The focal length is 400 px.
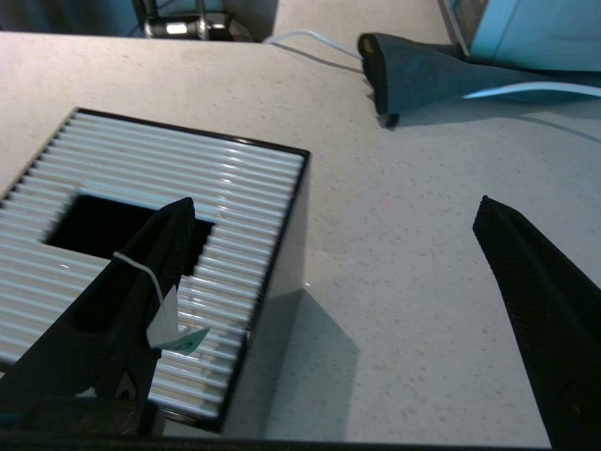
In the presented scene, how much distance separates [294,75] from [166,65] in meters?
0.15

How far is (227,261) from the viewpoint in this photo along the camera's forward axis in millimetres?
166

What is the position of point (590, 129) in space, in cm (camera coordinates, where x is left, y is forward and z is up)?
(-31.7, 43.4, 10.4)

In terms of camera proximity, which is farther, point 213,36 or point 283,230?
point 213,36

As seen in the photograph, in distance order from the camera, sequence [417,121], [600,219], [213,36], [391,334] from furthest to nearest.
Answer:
[213,36] → [417,121] → [600,219] → [391,334]

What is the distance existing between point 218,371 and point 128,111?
0.38 metres

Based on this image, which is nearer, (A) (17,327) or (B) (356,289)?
(A) (17,327)

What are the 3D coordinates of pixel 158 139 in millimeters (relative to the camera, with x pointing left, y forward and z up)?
(71, 203, 43)

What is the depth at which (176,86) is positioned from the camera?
46.6cm

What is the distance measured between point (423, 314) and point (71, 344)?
282mm

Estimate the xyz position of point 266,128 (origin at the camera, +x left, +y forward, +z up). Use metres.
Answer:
(0.036, 0.429, 0.103)

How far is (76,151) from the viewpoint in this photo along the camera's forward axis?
19.8 centimetres

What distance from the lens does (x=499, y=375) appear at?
286 millimetres

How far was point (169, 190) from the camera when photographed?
0.18m

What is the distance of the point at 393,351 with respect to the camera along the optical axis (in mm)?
296

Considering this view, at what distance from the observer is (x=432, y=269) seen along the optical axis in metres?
0.34

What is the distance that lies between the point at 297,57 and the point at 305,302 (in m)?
0.32

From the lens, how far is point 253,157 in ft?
0.65

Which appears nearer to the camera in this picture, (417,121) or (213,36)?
(417,121)

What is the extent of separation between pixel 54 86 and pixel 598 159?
0.60 m

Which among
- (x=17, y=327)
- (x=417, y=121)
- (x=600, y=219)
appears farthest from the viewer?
(x=417, y=121)

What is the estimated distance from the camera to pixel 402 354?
0.29m

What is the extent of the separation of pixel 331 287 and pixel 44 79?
417 millimetres
